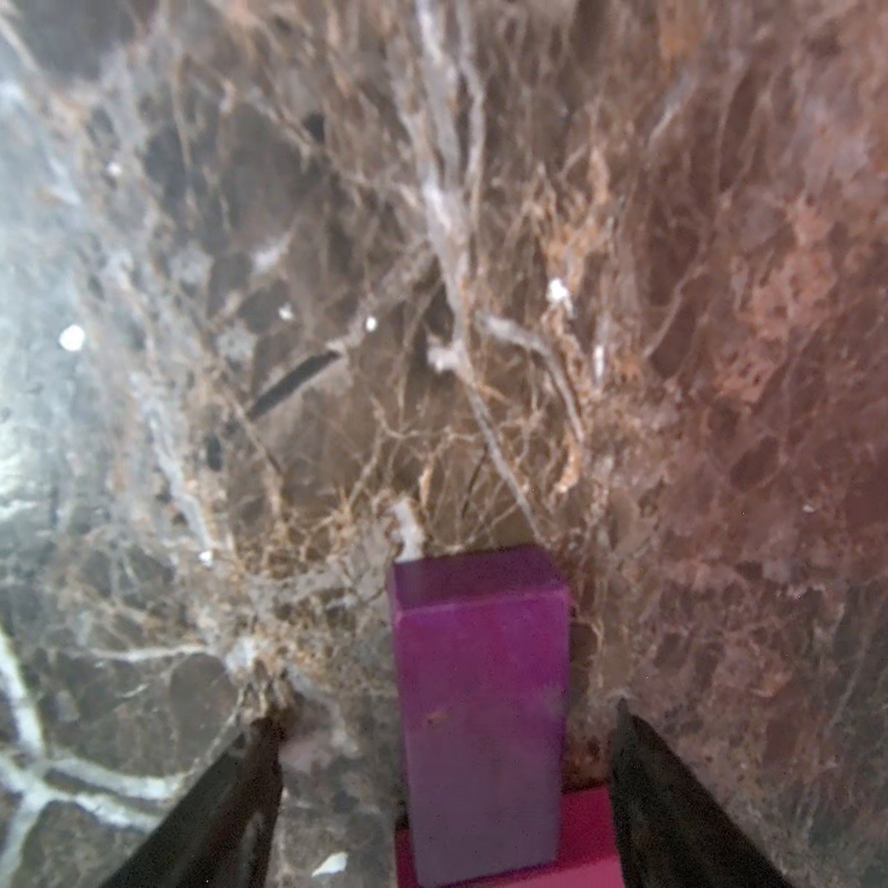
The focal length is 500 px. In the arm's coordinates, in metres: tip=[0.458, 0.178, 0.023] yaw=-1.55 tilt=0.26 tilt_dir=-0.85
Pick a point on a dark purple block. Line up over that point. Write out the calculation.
Dark purple block: at (479, 714)
Where the gripper would land: (444, 740)
Gap right in the picture: about 0.004 m
Gap up in the picture: about 0.013 m
Picture right, in the arm's axes = (cos(yaw), sin(yaw)) = (cos(-1.55), sin(-1.55)) = (0.021, -1.000)
Picture up, in the arm's axes = (-sin(yaw), cos(yaw)) = (1.000, 0.021)
Move = gap right * picture right + gap up * picture up = 0.004 * (0.021, -1.000) + 0.013 * (1.000, 0.021) = (0.013, -0.004) m
New position = tip + move = (0.458, 0.178) + (0.013, -0.004) = (0.471, 0.174) m
Length of the move = sqrt(0.013^2 + (-0.004)^2) = 0.014 m
Lined up before moving (within 0.02 m)? 0.014 < 0.02, so yes
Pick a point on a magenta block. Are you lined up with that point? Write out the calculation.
Magenta block: at (582, 829)
Where the gripper would land: (444, 740)
Gap right in the picture: about 0.028 m
Gap up in the picture: about -0.025 m
Picture right, in the arm's axes = (cos(yaw), sin(yaw)) = (cos(-1.55), sin(-1.55)) = (0.021, -1.000)
Picture up, in the arm's axes = (-sin(yaw), cos(yaw)) = (1.000, 0.021)
Move = gap right * picture right + gap up * picture up = 0.028 * (0.021, -1.000) + (-0.025) * (1.000, 0.021) = (-0.024, -0.029) m
New position = tip + move = (0.458, 0.178) + (-0.024, -0.029) = (0.434, 0.149) m
Length of the move = sqrt((-0.024)^2 + (-0.029)^2) = 0.038 m
Lined up (within 0.02 m)? 0.038 >= 0.02, so no
